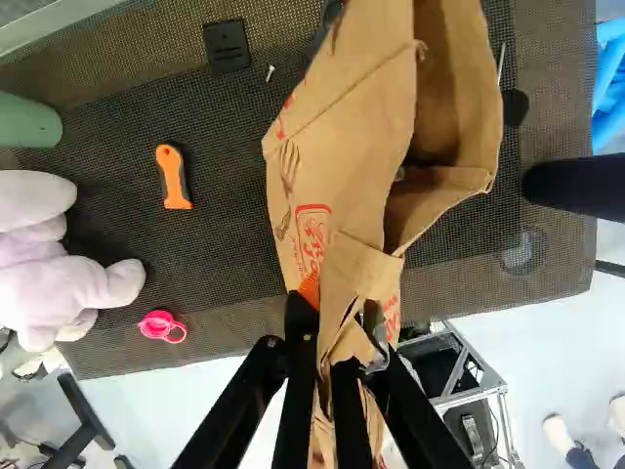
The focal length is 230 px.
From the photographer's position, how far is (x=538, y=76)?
1.119ft

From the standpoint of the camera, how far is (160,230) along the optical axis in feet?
1.36

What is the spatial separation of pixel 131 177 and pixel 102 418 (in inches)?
74.14

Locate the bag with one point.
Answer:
(356, 127)

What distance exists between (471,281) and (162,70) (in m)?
0.62

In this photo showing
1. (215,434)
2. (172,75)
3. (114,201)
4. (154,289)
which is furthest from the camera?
(154,289)

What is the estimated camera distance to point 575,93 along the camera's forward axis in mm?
346

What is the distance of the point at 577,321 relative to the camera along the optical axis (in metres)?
1.16

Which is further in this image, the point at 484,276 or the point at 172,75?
the point at 484,276

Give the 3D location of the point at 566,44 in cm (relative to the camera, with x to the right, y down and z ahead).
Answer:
(36.9, -30.0, 32.8)

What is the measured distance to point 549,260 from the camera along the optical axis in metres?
0.42

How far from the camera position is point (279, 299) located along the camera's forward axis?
1.464 ft

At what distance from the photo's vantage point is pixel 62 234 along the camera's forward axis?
371 millimetres

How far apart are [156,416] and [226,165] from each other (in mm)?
1745

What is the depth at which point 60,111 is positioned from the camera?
363 mm

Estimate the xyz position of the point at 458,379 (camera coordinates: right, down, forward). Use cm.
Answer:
(40.2, 39.8, 67.8)

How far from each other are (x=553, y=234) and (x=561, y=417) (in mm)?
1651

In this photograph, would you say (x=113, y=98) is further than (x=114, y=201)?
No
